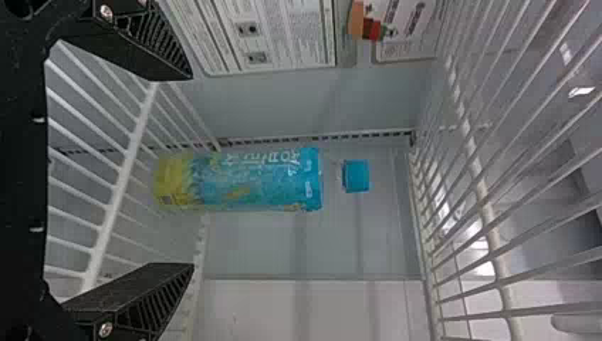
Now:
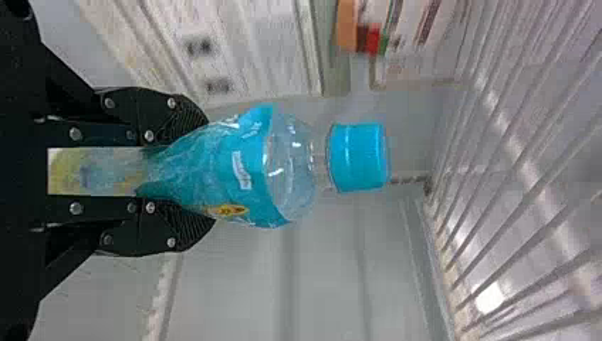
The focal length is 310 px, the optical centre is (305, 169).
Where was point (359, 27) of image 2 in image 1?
[366, 20]
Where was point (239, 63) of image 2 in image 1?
[275, 41]
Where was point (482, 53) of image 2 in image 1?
[450, 44]
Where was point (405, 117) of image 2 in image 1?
[396, 85]
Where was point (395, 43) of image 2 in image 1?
[391, 32]
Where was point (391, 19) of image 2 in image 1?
[388, 15]
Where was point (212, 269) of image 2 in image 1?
hidden
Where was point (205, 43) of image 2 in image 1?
[252, 27]
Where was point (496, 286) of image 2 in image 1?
[447, 204]
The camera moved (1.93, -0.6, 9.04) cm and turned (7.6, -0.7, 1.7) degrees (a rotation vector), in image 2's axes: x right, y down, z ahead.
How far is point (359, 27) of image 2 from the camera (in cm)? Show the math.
Match in image 1: (366, 20)
Lens distortion: small
Corrected for the turn = (366, 20) rotated by (-7.6, 0.7, -1.7) degrees = (363, 66)
Shift in y = 66 - 27 = 39 px
Pixels from centre = 66 - 169 = -103 px
Depth = (focal length · move down - pixels from centre · move ahead) / shift = (310 · (-0.6) - (-103) · 9.04) / 39 = (-186 - (-931.12)) / 39 = 745.12 / 39 = 19.1 cm
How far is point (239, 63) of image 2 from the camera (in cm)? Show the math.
Match in image 1: (275, 41)
Lens distortion: small
Corrected for the turn = (275, 41) rotated by (-7.6, 0.7, -1.7) degrees = (277, 88)
Shift in x = 277 - 239 = 38 px
Pixels from centre = 277 - 305 = -28 px
Depth = (focal length · move right - pixels from centre · move ahead) / shift = (310 · 1.93 - (-28) · 9.04) / 38 = (598.3 - (-253.12)) / 38 = 851.42 / 38 = 22.4 cm
